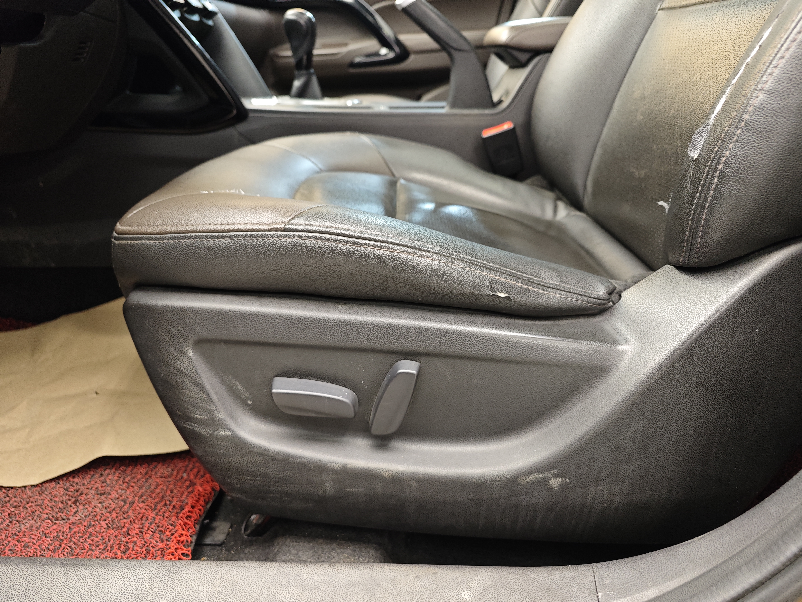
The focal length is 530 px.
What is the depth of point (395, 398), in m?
0.560
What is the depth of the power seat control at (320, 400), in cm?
57.2
